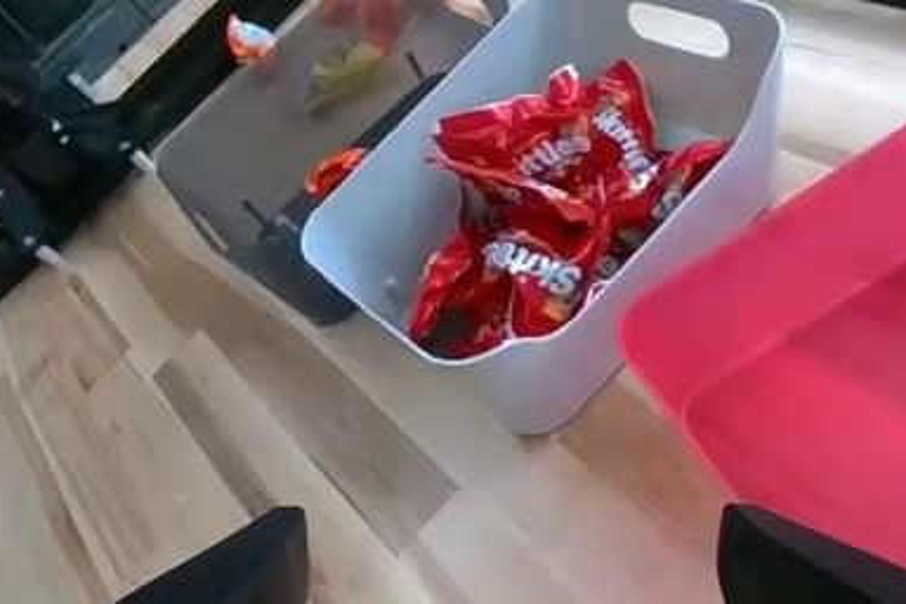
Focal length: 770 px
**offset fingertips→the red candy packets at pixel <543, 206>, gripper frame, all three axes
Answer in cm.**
2.9 centimetres right; 2.0 centimetres up; 24.4 centimetres forward

